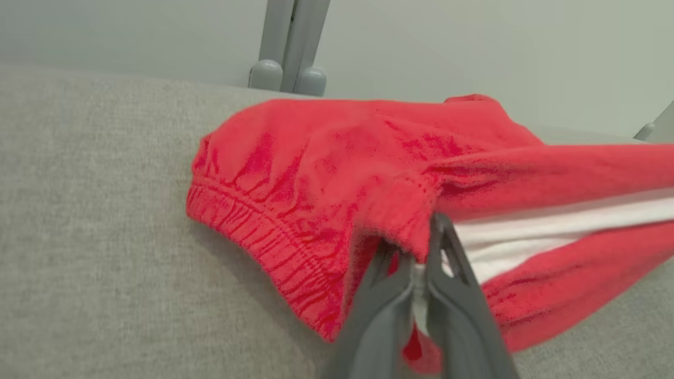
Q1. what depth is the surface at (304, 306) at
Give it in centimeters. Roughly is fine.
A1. 16 centimeters

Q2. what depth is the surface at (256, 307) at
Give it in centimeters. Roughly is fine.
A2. 17 centimeters

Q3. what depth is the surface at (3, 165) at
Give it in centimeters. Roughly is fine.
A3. 19 centimeters

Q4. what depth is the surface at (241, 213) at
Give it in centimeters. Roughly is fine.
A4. 18 centimeters

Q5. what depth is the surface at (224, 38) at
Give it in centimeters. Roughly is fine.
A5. 54 centimeters

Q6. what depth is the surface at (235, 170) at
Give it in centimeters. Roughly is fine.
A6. 18 centimeters

